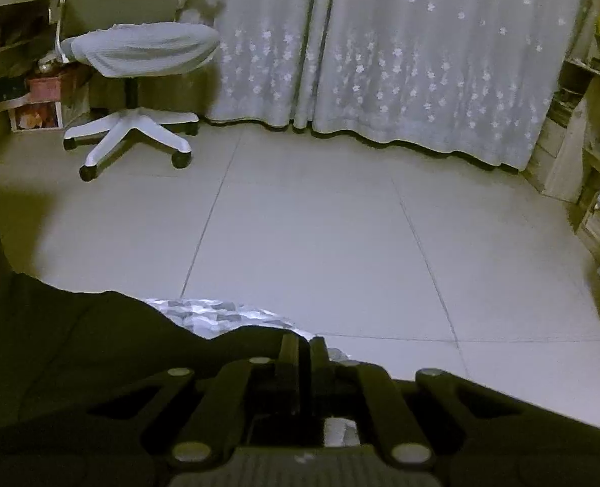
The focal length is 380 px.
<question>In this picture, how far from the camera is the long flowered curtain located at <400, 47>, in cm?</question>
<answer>Depth: 135.1 cm.</answer>
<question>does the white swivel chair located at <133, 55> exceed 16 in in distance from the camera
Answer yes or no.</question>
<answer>yes</answer>
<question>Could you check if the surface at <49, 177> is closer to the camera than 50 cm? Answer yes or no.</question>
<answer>no</answer>
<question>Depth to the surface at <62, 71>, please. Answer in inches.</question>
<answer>Estimated at 50.7 in.</answer>
